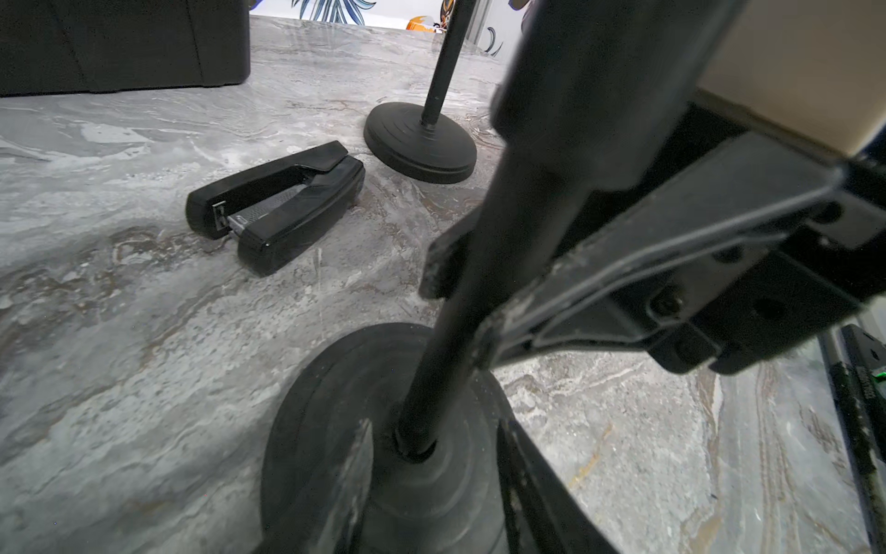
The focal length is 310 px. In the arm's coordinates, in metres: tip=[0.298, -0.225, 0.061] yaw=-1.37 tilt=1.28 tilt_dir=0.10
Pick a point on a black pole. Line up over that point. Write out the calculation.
Black pole: pixel (457, 29)
Going straight down, the gripper lands at: (414, 463)
Gap right in the image ≈ 0.000 m
Gap up in the image ≈ 0.271 m
Image right, in the arm's axes = (cos(yaw), sin(yaw)) = (cos(-1.37), sin(-1.37)) = (0.199, -0.980)
Image up, in the arm's axes = (-sin(yaw), cos(yaw)) = (0.980, 0.199)
Move = gap right · image right + gap up · image up = 0.000 · (0.199, -0.980) + 0.271 · (0.980, 0.199) = (0.266, 0.054) m
Goal = tip + move = (0.298, -0.225) + (0.266, 0.054) = (0.564, -0.171) m
Length of the move = √(0.266² + 0.054²) = 0.271 m
Lined up to begin with (within 0.02 m)? 0.271 ≥ 0.02, so no
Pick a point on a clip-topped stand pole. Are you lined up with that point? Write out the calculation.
Clip-topped stand pole: pixel (422, 145)
Going straight down, the gripper lands at: (414, 463)
Gap right in the image ≈ -0.004 m
Gap up in the image ≈ 0.242 m
Image right, in the arm's axes = (cos(yaw), sin(yaw)) = (cos(-1.37), sin(-1.37)) = (0.199, -0.980)
Image up, in the arm's axes = (-sin(yaw), cos(yaw)) = (0.980, 0.199)
Move = gap right · image right + gap up · image up = -0.004 · (0.199, -0.980) + 0.242 · (0.980, 0.199) = (0.236, 0.052) m
Goal = tip + move = (0.298, -0.225) + (0.236, 0.052) = (0.534, -0.173) m
Length of the move = √(0.236² + 0.052²) = 0.242 m
Lined up (within 0.02 m)? 0.242 ≥ 0.02, so no
